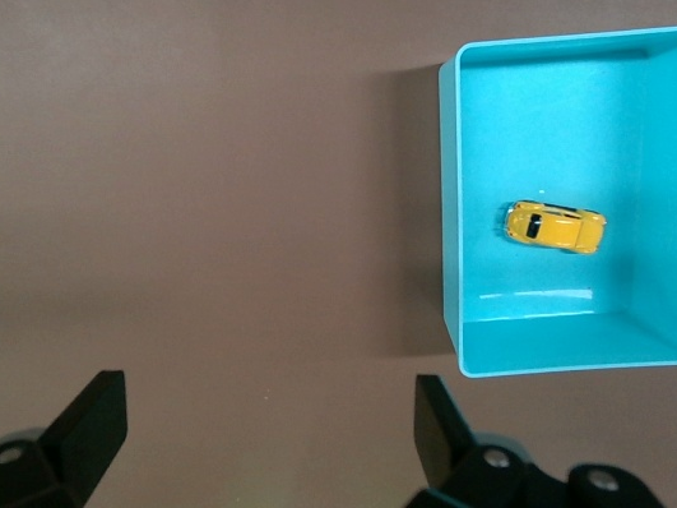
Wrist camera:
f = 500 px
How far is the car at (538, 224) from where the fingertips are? 44.8 centimeters
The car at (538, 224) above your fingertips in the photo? yes
